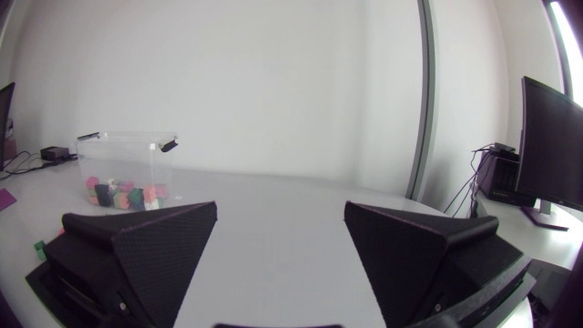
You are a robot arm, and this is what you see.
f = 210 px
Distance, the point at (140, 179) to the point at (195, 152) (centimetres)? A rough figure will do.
Just about 41 centimetres.
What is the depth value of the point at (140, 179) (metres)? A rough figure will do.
That's 0.38 metres.
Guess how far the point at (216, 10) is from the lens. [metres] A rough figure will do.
Depth: 0.66 metres.
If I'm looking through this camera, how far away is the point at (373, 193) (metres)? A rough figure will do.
That's 0.67 metres.
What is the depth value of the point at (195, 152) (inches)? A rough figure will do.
About 31 inches from the camera.
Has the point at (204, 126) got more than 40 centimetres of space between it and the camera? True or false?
True.
